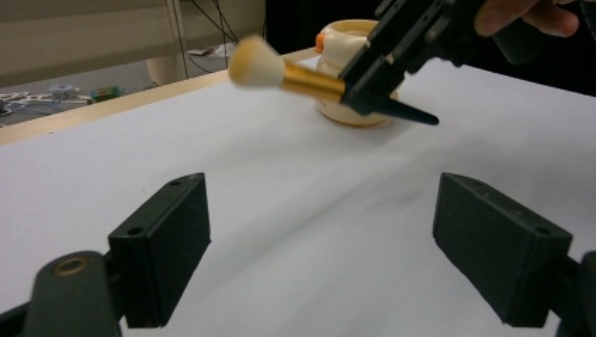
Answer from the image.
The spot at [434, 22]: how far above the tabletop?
Its height is 14.9 cm.
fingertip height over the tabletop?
I'd estimate 11.1 cm.
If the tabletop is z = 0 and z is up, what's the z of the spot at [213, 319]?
It's 0.0 cm up.
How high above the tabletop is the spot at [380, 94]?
It's 10.2 cm up.
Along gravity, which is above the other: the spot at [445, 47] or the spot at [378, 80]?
It's the spot at [445, 47].
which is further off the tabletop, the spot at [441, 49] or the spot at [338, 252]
It's the spot at [441, 49].
